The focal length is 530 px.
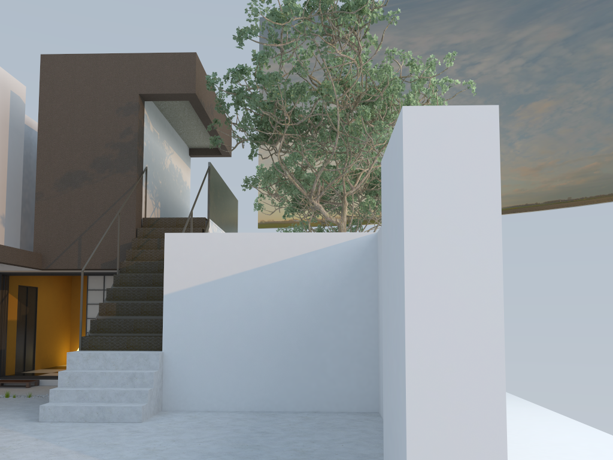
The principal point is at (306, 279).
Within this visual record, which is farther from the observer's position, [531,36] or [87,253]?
[531,36]

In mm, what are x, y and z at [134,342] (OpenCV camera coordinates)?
(-2229, 809, 6868)

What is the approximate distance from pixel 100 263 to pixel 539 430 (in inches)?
314

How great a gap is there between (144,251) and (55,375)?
10.6ft

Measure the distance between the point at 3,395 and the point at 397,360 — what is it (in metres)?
7.73

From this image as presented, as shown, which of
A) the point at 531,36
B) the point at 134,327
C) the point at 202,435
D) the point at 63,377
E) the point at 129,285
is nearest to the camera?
the point at 202,435

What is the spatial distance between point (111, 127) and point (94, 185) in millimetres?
1055

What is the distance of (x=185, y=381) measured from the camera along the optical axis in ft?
21.8

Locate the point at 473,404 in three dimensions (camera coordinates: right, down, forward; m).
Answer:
(0.82, 0.61, 2.58)

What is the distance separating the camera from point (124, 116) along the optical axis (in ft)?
29.9

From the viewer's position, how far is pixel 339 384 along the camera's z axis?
658cm

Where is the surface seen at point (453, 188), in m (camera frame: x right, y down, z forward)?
(0.74, -0.46, 2.65)

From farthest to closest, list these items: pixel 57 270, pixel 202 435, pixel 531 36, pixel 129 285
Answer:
pixel 531 36 → pixel 57 270 → pixel 129 285 → pixel 202 435

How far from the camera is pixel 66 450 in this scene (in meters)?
4.66

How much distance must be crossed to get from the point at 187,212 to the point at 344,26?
6.59 m

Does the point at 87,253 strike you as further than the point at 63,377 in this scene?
Yes

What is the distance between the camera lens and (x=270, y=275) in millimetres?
6696

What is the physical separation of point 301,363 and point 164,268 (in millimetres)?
2111

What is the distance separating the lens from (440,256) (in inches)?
104

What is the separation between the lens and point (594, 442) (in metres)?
8.17

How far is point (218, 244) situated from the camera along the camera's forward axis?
674 centimetres

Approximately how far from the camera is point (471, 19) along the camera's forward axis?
19.4m

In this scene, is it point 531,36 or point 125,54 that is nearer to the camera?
point 125,54
